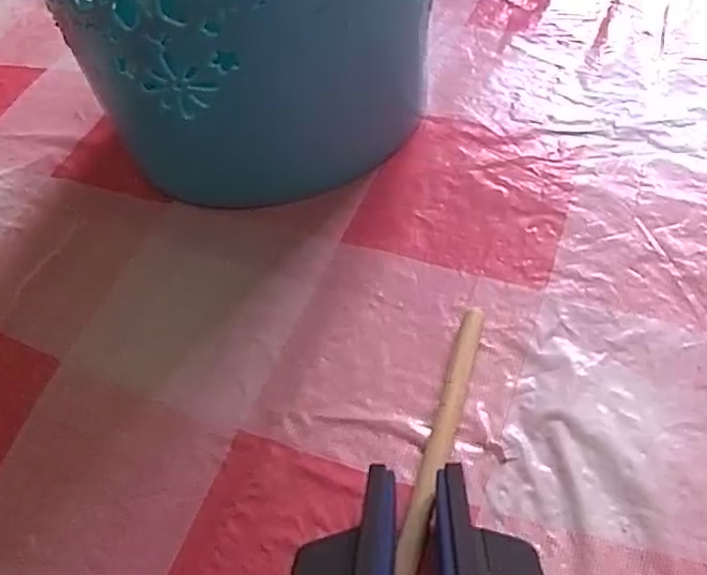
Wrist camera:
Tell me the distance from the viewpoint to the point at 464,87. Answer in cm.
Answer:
Approximately 20.6 cm.
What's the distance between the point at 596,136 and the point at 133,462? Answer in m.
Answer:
Approximately 0.156 m.
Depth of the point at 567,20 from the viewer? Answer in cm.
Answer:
Approximately 22.6 cm.
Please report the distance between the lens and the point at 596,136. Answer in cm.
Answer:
Approximately 18.5 cm.
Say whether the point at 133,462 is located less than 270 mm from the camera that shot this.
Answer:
Yes.
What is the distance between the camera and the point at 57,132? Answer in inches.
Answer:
Approximately 8.7 in.
